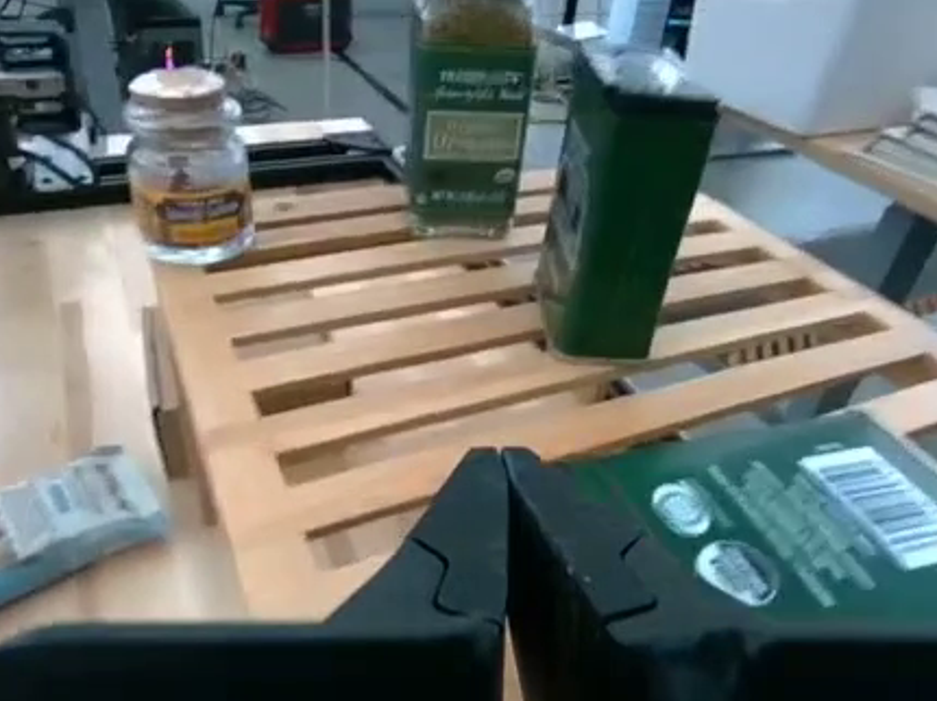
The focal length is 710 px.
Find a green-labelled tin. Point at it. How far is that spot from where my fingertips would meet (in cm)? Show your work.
Where the fingertips would meet: pixel (502, 496), depth ~ 10.9 cm
Green-labelled tin: pixel (641, 120), depth ~ 18.3 cm
Ahead = object depth - fingertip depth = 18.3 - 10.9 = 7.4 cm
Right of the fingertips ~ 4.3 cm
Down from the fingertips ~ -8.4 cm
Total distance = sqrt(ahead**2 + right**2 + down**2) = sqrt(7.4**2 + 4.3**2 + (-8.4)**2) = 12.0 cm
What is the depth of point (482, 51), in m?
0.252
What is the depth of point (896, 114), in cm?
104.2
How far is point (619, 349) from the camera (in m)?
0.225
